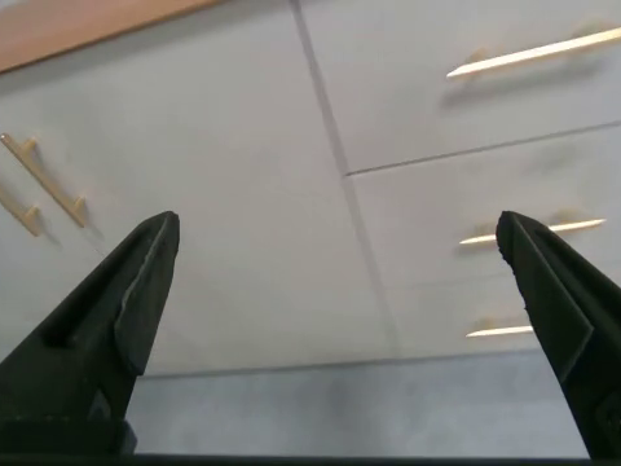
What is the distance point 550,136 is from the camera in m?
0.425

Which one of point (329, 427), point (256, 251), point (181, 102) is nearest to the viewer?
point (181, 102)

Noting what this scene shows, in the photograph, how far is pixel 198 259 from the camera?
0.600 metres

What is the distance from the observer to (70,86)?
41.4 cm

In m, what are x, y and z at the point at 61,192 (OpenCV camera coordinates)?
(-0.312, -0.051, 0.525)

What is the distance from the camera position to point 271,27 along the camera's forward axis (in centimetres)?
36.5

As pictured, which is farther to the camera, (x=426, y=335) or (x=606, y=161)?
(x=426, y=335)

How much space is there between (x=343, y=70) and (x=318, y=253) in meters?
0.257

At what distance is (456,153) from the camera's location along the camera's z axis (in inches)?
17.54

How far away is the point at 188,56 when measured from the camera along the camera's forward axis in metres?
0.386

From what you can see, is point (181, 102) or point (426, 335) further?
point (426, 335)

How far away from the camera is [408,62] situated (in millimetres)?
380

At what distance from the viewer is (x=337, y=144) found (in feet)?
1.475

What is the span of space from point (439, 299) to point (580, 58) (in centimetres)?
36.3

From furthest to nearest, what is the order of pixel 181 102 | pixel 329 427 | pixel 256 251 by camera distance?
pixel 329 427 → pixel 256 251 → pixel 181 102

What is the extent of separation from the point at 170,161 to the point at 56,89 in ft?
0.420

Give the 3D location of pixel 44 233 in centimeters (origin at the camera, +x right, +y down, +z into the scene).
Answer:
(-37.1, 0.1, 58.4)

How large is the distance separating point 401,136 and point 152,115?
25.9cm

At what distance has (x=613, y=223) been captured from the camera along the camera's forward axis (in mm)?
502

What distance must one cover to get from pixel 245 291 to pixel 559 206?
1.436 ft

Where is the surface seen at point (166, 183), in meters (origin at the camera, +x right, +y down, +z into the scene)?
(-0.173, -0.060, 0.503)

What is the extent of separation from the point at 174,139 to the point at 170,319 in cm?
37.3

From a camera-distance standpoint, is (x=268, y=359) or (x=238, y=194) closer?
(x=238, y=194)
